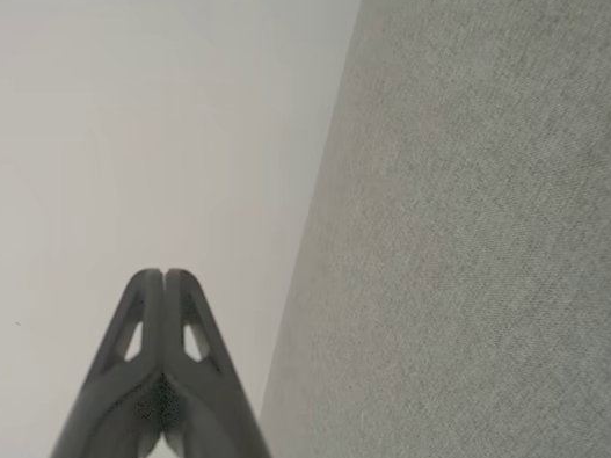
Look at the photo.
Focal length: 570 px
Input: Between point (529, 34) and point (453, 289), what's closest to the camera?
A) point (453, 289) B) point (529, 34)
Output: B)
Input: Find the distance between point (555, 376) and point (453, 289).
A) 64mm B) 15mm C) 31mm
Output: A)
Input: Camera distance of point (499, 244)?
A) 344mm B) 239mm
Output: B)
Input: From this vantage point, how far off is point (569, 108)?
A) 123mm B) 201mm
Output: B)
Input: Estimate the camera's range to point (555, 376).
A) 449mm B) 213mm C) 1990mm D) 945mm
Output: B)
Input: In this picture, how far from the camera is point (522, 379)?
A) 79mm B) 161mm C) 113mm D) 229mm
Output: D)
